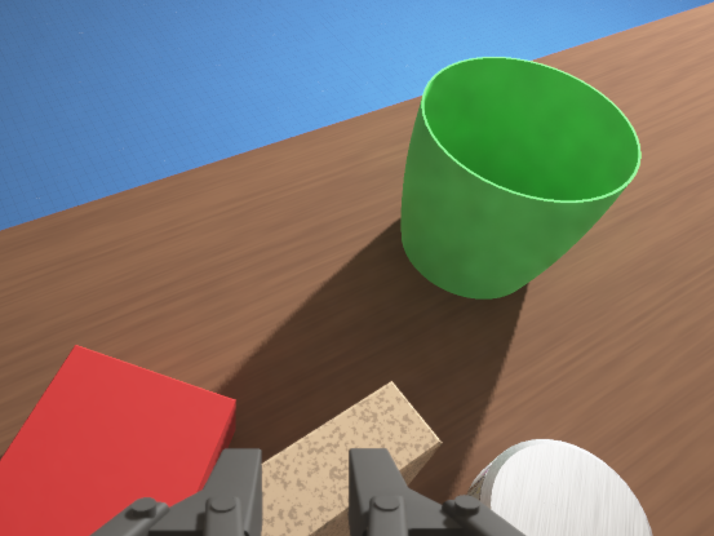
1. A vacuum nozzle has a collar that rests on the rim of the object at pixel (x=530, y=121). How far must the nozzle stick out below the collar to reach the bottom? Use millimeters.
105
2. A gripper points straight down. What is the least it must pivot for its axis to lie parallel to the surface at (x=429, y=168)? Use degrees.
2
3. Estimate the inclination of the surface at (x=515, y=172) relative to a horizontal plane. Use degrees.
79
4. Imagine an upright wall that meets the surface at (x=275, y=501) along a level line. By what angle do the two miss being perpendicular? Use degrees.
0
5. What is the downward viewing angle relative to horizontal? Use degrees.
51
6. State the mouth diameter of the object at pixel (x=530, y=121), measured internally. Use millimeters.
123
